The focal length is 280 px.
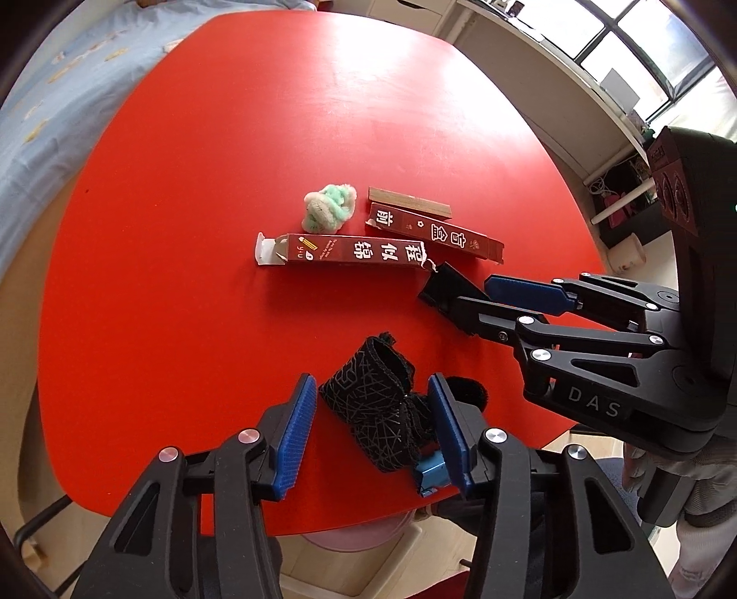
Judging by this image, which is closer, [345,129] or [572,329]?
[572,329]

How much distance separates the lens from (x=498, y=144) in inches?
10.15

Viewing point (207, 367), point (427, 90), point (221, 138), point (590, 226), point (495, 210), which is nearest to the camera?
point (207, 367)

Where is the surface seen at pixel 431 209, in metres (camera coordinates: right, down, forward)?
(0.040, -0.068, 0.179)

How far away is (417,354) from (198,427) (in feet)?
0.384

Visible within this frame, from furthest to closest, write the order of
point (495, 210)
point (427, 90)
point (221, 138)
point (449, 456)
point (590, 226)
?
point (590, 226), point (427, 90), point (495, 210), point (221, 138), point (449, 456)

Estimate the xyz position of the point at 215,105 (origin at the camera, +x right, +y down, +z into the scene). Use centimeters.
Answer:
(-13.0, -17.2, 16.2)

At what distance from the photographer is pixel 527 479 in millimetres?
54

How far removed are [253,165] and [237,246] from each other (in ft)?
0.206

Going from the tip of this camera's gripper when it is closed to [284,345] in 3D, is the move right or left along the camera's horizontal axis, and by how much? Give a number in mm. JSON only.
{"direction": "left", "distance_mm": 41}

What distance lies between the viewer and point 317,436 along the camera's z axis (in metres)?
0.121

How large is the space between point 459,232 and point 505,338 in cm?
7.7

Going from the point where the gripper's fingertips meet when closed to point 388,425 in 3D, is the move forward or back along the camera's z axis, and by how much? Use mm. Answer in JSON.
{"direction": "back", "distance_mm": 27}

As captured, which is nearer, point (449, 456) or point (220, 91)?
point (449, 456)

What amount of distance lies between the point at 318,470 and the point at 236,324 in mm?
79

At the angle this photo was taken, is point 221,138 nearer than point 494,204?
Yes

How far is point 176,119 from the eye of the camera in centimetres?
14.8

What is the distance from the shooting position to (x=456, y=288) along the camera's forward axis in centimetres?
15.4

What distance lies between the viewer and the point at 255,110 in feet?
0.561

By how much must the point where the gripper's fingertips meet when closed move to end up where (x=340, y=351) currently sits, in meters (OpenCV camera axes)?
(-0.015, -0.016, 0.007)

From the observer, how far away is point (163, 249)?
12.2 centimetres

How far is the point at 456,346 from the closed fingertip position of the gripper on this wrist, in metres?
0.058

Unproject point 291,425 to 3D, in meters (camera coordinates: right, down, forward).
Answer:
(-0.026, 0.037, 0.085)

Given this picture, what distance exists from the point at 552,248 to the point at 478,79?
0.354 meters

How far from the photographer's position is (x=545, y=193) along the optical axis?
25.7 cm

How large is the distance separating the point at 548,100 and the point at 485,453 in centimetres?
207.5

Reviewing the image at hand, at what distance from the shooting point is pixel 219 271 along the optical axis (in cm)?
13.0
